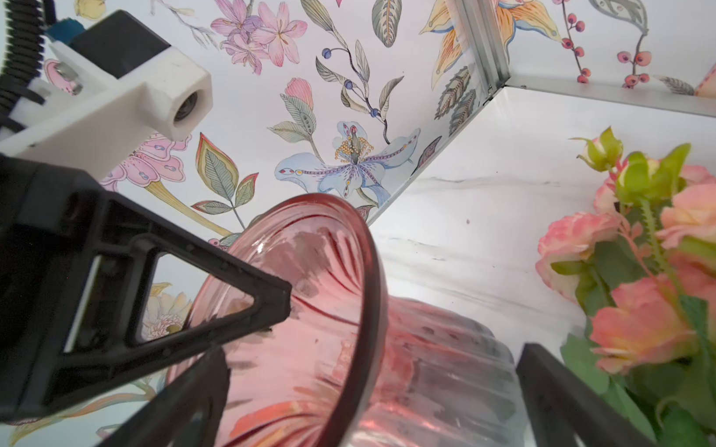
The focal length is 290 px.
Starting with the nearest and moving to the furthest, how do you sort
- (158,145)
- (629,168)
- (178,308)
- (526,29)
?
(629,168), (158,145), (526,29), (178,308)

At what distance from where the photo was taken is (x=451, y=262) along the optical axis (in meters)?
0.322

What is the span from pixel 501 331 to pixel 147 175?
408 mm

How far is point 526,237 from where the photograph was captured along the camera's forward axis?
288 millimetres

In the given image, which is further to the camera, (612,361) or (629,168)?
(629,168)

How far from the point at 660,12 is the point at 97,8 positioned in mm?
537

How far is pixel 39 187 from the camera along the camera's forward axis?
0.278 ft

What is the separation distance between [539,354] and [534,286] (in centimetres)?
20.2

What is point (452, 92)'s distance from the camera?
1.524 feet

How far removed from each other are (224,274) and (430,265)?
254 millimetres

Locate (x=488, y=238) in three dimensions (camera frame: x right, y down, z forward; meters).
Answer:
(0.141, 0.014, 0.311)

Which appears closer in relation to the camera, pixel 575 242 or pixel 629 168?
pixel 629 168

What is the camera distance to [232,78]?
1.121ft

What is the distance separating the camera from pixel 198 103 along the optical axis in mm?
151

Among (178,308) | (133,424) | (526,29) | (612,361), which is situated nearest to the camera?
(133,424)

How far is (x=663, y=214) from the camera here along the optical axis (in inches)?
5.52

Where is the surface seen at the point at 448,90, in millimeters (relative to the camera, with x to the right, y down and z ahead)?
(149, -204, 461)

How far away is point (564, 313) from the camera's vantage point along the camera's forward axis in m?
0.237

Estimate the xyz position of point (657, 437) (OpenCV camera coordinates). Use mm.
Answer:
(128, 84, 125)

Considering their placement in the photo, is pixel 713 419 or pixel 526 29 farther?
pixel 526 29

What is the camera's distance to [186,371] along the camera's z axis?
0.279 ft

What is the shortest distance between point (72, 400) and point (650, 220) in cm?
25.0

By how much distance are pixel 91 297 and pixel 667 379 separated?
0.743ft
